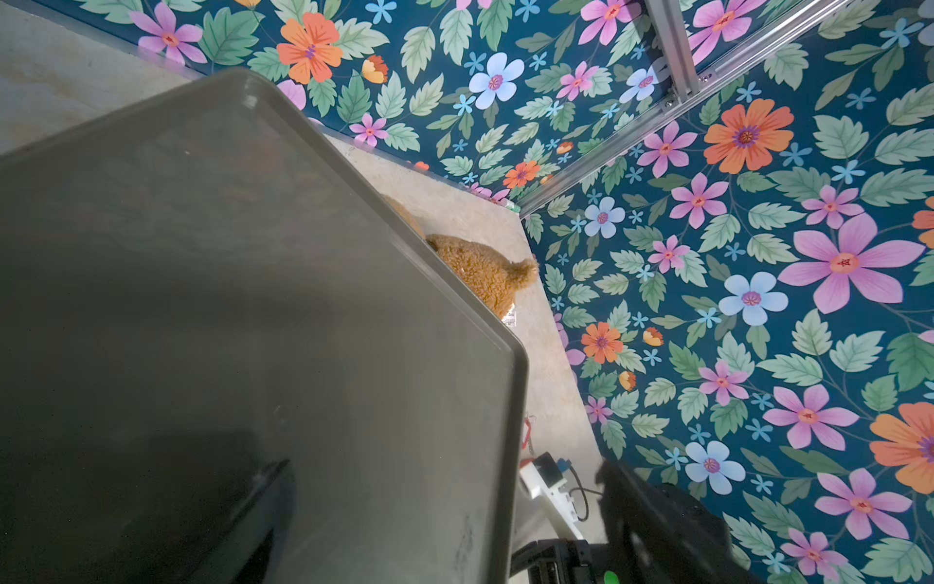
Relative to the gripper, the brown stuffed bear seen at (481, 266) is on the right.
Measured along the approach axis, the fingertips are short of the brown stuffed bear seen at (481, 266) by 288 millimeters.
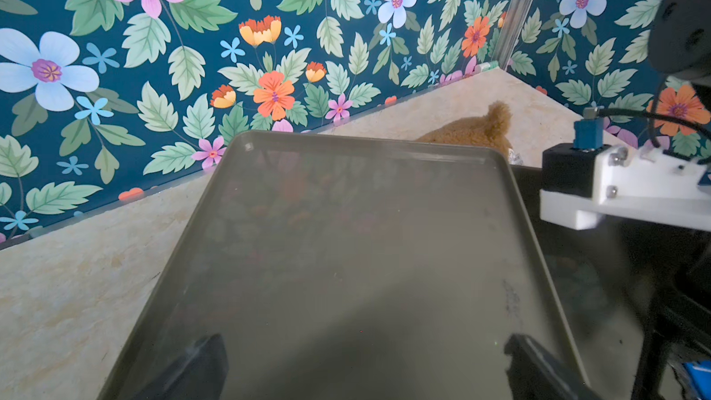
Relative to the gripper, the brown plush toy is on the right.
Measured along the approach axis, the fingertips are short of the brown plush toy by 290 millimeters.
